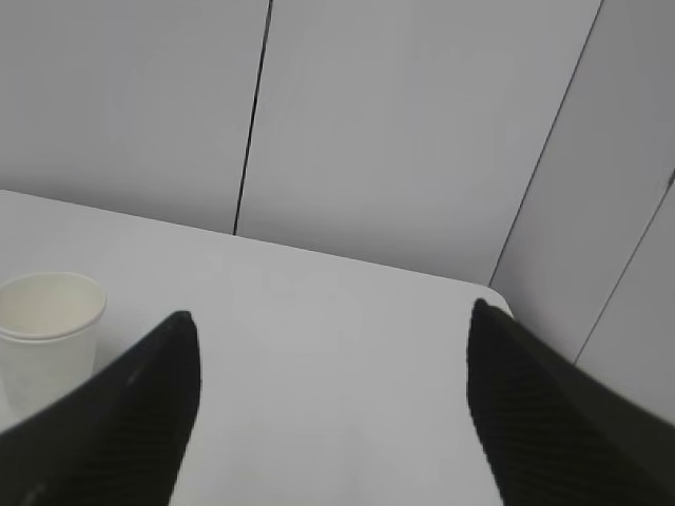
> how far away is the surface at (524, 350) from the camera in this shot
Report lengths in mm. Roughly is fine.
96 mm.
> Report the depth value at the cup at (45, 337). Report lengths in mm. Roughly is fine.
325 mm.
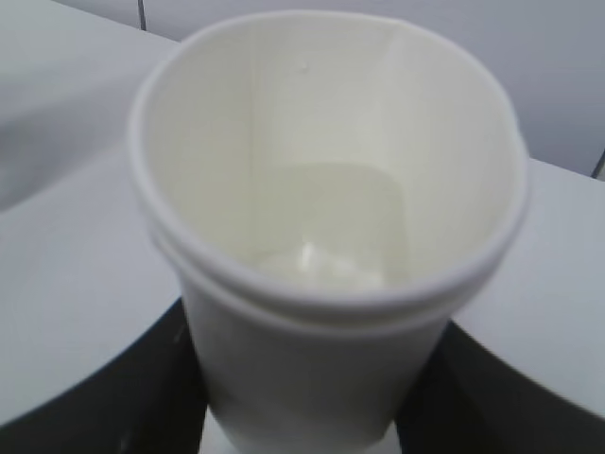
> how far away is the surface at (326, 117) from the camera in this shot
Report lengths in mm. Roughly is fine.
106 mm.
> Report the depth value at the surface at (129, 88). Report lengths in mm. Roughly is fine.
346 mm.
